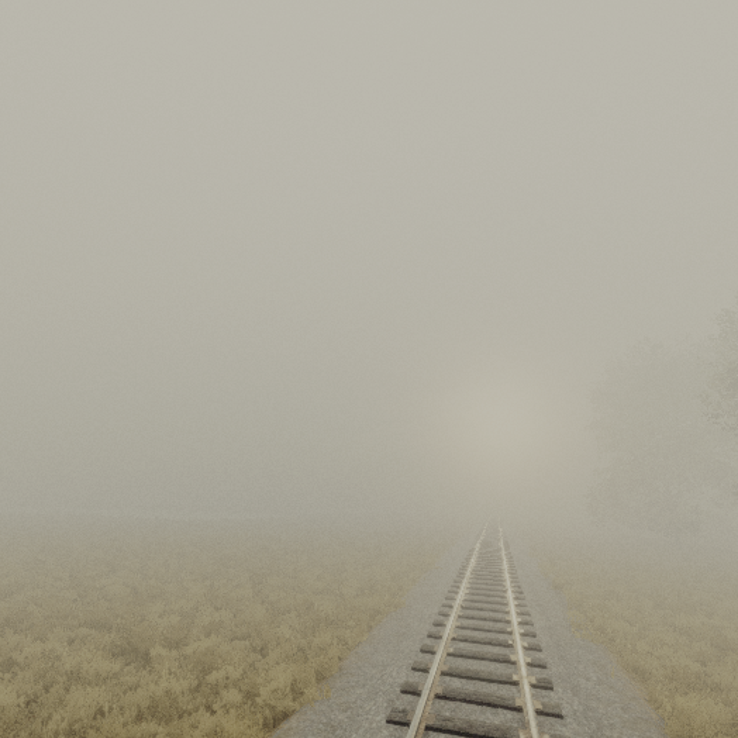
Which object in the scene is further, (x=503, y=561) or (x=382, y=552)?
(x=382, y=552)

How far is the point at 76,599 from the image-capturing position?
14.3 metres

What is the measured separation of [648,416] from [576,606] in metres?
30.9

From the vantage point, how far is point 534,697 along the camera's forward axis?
753 cm

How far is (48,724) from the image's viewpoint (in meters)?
6.55

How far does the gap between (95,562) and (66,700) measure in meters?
15.6

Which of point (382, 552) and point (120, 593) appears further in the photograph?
point (382, 552)

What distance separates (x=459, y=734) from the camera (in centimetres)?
620

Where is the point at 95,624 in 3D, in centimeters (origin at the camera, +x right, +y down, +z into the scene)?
(-703, 660, 1134)

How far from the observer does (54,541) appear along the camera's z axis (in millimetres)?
25682

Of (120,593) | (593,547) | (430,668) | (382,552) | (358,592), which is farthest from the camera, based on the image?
(593,547)

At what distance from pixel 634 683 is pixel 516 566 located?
527 inches

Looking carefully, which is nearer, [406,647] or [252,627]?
[406,647]

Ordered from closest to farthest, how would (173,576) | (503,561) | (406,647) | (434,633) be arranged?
(406,647), (434,633), (173,576), (503,561)

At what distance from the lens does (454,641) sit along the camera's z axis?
10279 mm

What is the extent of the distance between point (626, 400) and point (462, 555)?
80.3ft

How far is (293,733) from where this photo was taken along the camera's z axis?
6442mm

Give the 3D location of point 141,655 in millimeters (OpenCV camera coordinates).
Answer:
(-4962, 6278, 9639)

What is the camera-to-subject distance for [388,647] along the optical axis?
10177 millimetres
